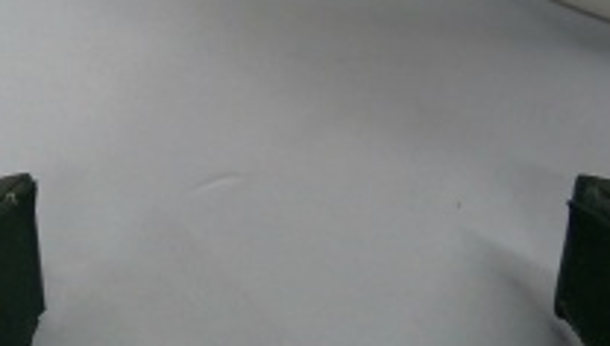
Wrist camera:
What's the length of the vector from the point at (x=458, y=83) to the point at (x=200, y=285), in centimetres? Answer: 6.5 centimetres
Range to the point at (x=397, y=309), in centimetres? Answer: Somewhere near 10.8 centimetres.
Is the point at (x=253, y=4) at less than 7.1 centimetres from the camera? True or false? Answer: False.
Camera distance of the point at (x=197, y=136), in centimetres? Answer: Around 12.1 centimetres.
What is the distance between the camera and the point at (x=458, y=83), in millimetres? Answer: I'd estimate 131 millimetres.
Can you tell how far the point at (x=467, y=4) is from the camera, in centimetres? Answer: Its depth is about 14.1 centimetres.
